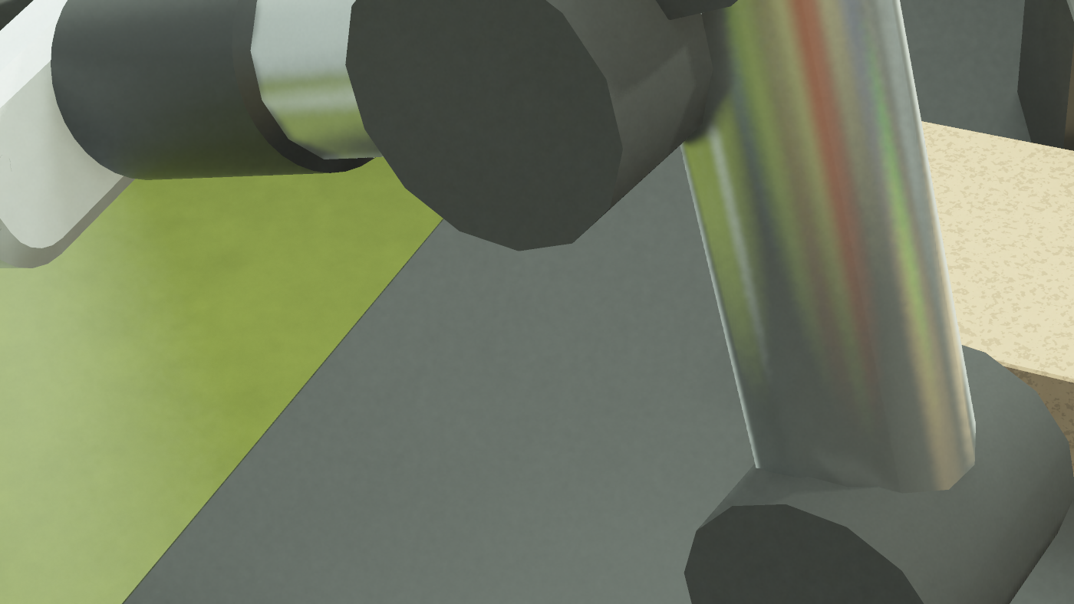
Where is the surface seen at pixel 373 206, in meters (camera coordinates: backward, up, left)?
(-2.066, 0.089, 0.151)

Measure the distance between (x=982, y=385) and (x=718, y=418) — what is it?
22.5 cm

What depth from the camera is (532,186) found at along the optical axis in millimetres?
408

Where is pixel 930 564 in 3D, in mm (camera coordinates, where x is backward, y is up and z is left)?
(-444, -52, -78)

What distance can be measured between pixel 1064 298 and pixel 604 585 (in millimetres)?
168

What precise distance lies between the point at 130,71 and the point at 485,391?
255mm

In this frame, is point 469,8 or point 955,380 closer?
point 469,8

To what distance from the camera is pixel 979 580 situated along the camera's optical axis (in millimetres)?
453

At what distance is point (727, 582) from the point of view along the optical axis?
469mm

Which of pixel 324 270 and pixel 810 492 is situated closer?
pixel 810 492

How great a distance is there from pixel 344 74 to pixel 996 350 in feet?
0.934

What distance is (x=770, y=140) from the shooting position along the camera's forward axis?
414 millimetres

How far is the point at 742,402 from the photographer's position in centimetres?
46.5

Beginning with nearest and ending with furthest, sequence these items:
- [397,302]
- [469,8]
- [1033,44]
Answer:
[469,8] < [397,302] < [1033,44]

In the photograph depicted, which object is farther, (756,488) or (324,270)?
(324,270)

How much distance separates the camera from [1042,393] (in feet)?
2.140

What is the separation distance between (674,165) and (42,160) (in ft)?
1.160

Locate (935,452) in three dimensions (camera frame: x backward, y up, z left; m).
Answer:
(-0.450, -0.030, -0.081)

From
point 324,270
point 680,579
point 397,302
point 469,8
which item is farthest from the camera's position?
point 324,270

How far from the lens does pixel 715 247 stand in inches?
17.24

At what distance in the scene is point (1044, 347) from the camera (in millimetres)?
658

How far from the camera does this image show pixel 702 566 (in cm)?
47.0

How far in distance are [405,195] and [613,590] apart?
146.0 cm
